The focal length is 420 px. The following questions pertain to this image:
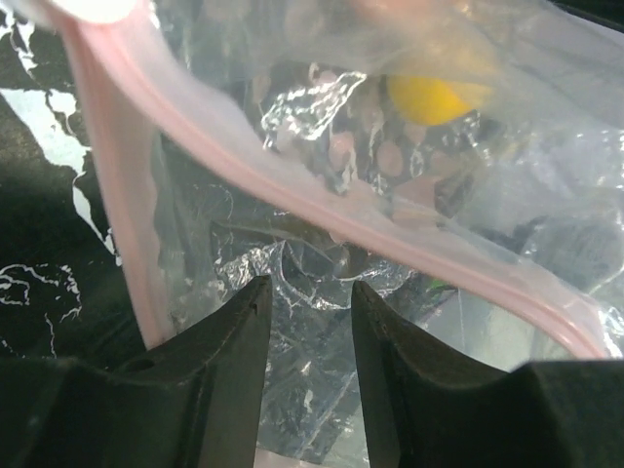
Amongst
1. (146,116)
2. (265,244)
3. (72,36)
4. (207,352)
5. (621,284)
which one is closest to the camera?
(207,352)

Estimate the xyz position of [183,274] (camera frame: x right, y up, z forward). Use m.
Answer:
(-0.057, -0.018, 0.188)

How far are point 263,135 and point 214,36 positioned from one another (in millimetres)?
51

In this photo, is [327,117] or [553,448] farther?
[327,117]

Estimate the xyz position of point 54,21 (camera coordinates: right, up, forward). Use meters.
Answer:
(-0.074, 0.061, 0.121)

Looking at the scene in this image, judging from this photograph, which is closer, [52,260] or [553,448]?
[553,448]

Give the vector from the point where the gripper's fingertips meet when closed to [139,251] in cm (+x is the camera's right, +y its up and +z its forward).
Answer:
(-6.6, 1.2, 1.5)

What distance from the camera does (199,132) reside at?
0.17m

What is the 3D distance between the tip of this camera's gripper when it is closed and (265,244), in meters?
0.08

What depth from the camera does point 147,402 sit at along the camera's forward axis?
4.5 centimetres

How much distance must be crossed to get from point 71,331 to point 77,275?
0.84 inches

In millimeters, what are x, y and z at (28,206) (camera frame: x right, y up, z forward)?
(-87, 9, 129)

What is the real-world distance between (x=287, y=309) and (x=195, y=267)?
8.4 centimetres

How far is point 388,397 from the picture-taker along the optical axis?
0.245ft

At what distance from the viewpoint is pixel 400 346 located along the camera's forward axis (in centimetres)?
8.5

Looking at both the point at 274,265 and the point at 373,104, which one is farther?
the point at 373,104

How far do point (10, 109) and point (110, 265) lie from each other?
0.200ft

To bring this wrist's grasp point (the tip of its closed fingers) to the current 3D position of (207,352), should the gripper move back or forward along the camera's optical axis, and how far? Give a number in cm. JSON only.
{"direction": "back", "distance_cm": 6.7}

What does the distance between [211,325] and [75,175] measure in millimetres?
77

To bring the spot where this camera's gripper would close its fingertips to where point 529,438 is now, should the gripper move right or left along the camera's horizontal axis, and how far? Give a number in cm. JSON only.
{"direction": "right", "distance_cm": 1.8}

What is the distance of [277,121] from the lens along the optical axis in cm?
21.3

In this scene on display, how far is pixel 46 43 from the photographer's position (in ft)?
0.40

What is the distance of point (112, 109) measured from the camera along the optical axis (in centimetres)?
14.0

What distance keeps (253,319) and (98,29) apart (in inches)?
3.89

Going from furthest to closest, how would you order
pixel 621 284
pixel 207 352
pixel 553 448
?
1. pixel 621 284
2. pixel 207 352
3. pixel 553 448

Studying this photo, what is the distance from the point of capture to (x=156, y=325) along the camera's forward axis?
178 millimetres

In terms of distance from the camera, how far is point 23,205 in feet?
0.42
